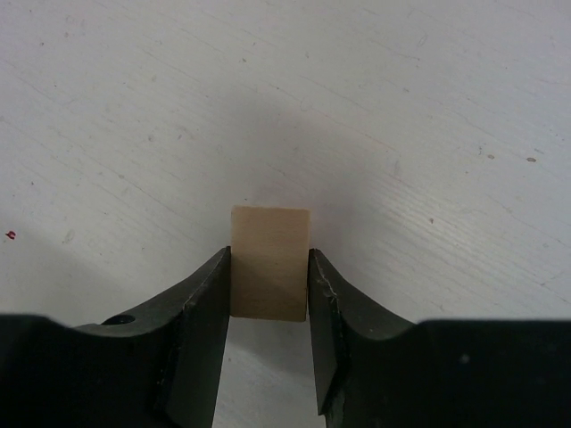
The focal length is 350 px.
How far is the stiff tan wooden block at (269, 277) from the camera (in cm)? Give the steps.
Real size ≈ 4.3 cm
Edges: (268, 319), (271, 208)
Size in pixels = √((271 - 268)² + (319 - 208)²) = 111 px
Distance from the camera = focal length · real size / size in pixels = 350 · 4.3 / 111 = 13.6 cm
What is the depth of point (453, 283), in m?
0.14
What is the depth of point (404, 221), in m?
0.15
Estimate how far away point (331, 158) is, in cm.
15.0
